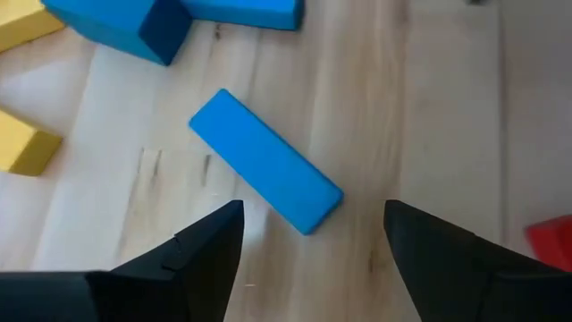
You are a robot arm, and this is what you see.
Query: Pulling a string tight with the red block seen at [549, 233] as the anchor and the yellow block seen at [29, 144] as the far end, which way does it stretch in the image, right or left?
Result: left
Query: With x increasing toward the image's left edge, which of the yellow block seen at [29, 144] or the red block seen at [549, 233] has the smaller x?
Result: the red block
